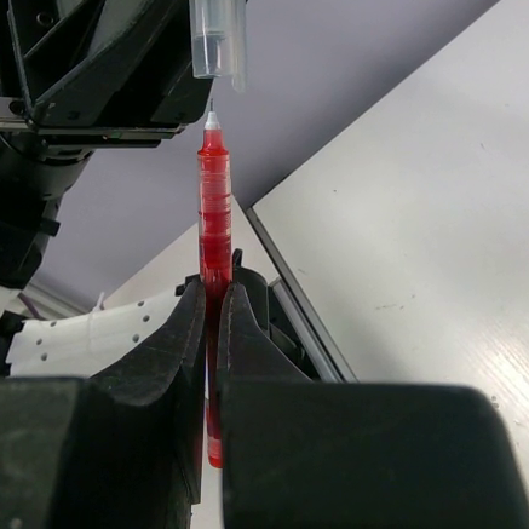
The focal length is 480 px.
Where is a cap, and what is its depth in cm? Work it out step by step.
Pixel: (219, 16)
Edges: (191, 19), (244, 19)
Size in pixels = 244 - 191 = 53 px
Actual size ~ 1.4 cm
Distance = focal length * actual size / size in pixels = 480 * 1.4 / 53 = 12.7 cm
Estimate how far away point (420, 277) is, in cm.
45.9
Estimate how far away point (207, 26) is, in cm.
12.1
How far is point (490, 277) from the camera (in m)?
0.42
